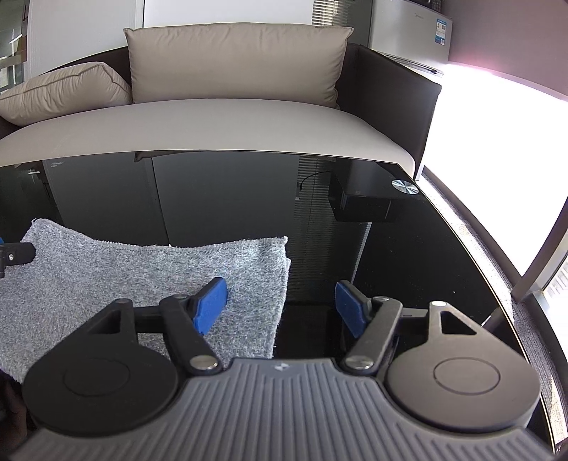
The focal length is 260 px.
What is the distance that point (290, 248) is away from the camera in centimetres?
20.7

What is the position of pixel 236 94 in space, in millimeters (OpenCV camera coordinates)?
(-189, -521, 944)

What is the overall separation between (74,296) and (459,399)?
0.682 feet

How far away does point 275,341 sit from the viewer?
139 mm

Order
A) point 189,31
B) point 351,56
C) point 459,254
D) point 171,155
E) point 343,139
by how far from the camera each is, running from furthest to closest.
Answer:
1. point 351,56
2. point 189,31
3. point 343,139
4. point 171,155
5. point 459,254

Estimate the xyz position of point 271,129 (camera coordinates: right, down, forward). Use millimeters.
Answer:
(-30, -227, 593)

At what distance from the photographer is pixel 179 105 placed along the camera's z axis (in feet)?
2.600

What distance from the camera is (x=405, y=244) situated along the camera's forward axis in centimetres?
22.1

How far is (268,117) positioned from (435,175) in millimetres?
1153

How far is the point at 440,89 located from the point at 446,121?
0.878 meters

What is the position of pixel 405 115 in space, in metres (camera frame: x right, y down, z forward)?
(0.337, -0.305, 0.628)

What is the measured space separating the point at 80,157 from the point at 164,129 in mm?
253

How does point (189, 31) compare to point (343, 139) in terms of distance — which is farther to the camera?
point (189, 31)

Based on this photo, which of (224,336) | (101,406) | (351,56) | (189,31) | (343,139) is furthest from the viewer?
(351,56)

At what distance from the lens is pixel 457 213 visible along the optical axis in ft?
3.844

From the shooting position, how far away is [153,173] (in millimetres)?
297

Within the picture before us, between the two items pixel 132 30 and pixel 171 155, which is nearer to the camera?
pixel 171 155

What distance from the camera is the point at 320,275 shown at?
0.605 ft

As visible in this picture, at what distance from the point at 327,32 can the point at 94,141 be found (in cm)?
92.3

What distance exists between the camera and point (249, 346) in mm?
127

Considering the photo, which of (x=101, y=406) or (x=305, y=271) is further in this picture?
(x=305, y=271)

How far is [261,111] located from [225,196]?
0.568 metres

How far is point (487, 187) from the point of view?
92.4cm
